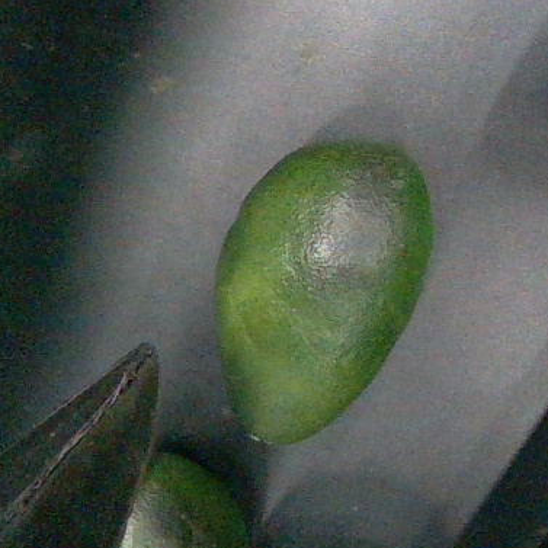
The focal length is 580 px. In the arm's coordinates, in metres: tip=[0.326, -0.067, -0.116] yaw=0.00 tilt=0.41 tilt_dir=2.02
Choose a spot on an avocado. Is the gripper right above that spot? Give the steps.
Avocado: pixel (324, 285)
Where the gripper would land: (414, 299)
Offset right in the picture ≈ -0.021 m
Offset up in the picture ≈ 0.005 m
Picture right, in the arm's axes = (cos(yaw), sin(yaw)) = (cos(0.00), sin(0.00)) = (1.000, 0.000)
Picture up, in the arm's axes = (-sin(yaw), cos(yaw)) = (0.000, 1.000)
Move = offset right × picture right + offset up × picture up = -0.021 × (1.000, 0.000) + 0.005 × (0.000, 1.000) = (-0.021, 0.005) m
New position = tip + move = (0.326, -0.067) + (-0.021, 0.005) = (0.305, -0.062) m
Distance to move = √((-0.021)² + 0.005²) = 0.022 m
Lined up (within 0.02 m)? 0.022 ≥ 0.02, so no
